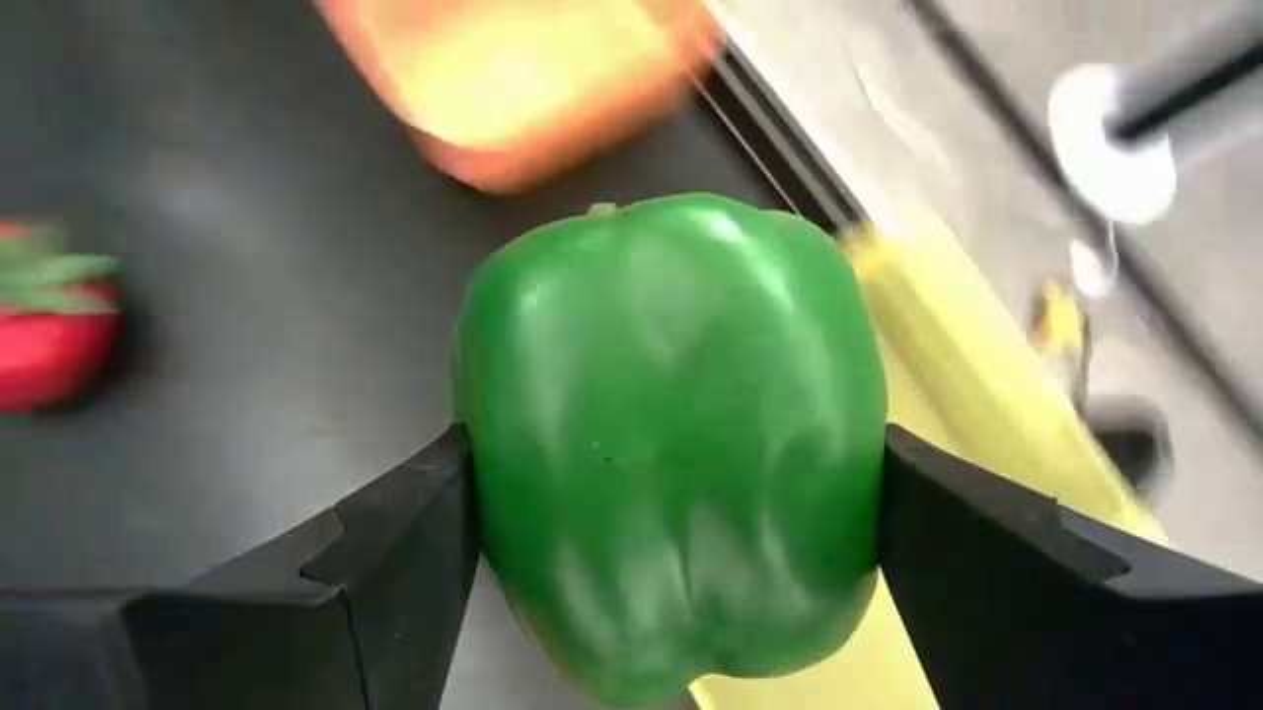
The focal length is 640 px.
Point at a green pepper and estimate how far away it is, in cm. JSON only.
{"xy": [669, 425], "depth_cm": 8.4}
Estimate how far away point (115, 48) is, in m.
0.297
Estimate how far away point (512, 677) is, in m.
0.262
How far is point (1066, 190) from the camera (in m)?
1.371
